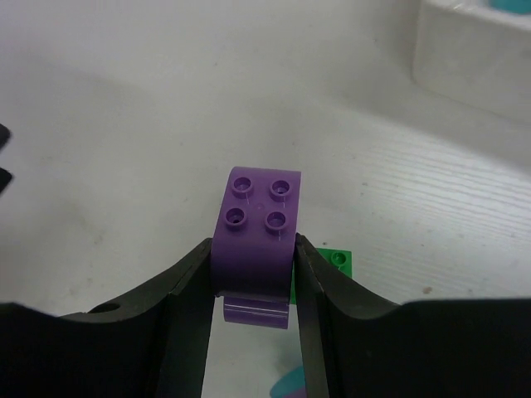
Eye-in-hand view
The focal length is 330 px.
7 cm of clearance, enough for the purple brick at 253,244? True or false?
True.
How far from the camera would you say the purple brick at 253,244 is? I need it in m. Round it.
0.13 m.
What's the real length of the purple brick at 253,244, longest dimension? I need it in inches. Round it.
2 in.
